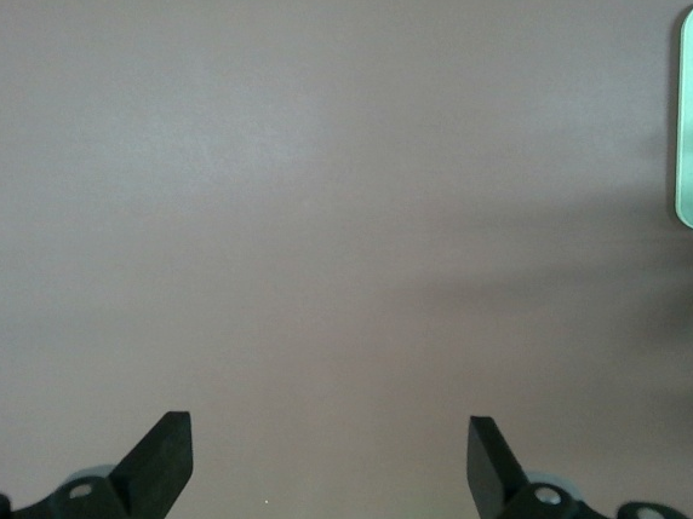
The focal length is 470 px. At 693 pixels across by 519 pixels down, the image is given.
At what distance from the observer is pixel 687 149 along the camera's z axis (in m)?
0.554

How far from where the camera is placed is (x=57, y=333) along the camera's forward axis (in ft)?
2.068

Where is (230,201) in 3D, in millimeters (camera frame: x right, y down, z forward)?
(-144, -72, 591)

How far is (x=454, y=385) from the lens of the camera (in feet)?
2.026

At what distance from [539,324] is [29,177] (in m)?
0.675

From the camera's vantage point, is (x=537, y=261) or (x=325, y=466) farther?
(x=325, y=466)

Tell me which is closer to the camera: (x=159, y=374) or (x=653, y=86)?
(x=653, y=86)

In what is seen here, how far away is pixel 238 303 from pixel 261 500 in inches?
11.32

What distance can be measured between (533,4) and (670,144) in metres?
0.237

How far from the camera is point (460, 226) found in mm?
584

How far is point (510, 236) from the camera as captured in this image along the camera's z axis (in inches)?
22.95

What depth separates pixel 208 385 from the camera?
633 millimetres

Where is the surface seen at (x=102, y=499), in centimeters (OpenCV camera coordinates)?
(-5.5, 5.5, 10.7)

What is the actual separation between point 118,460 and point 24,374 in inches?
6.77

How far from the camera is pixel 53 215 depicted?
60.4 centimetres

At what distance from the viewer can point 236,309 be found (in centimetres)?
61.4

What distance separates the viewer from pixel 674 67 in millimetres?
542

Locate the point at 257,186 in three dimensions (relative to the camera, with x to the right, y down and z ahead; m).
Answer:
(-0.110, -0.090, 0.587)

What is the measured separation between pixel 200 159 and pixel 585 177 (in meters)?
0.475

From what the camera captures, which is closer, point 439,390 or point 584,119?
point 584,119

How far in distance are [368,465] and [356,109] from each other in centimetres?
47.1
